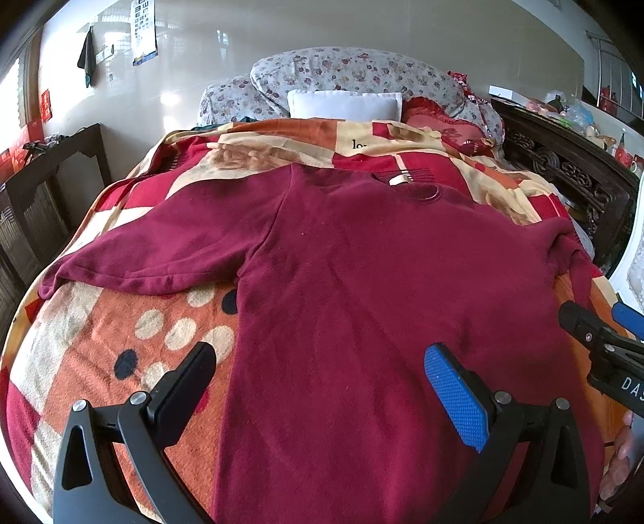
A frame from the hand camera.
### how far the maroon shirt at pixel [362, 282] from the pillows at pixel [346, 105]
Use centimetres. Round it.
Roughly 74 cm in a straight line.

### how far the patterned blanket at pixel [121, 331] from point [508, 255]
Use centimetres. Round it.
Roughly 43 cm in a straight line.

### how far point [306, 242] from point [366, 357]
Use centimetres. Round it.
Roughly 13 cm in a straight line.

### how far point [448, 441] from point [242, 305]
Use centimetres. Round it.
Roughly 19 cm in a straight line.

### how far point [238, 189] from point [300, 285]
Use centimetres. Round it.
Roughly 15 cm in a straight line.

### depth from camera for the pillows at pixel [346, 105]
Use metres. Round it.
Close to 0.70 m.

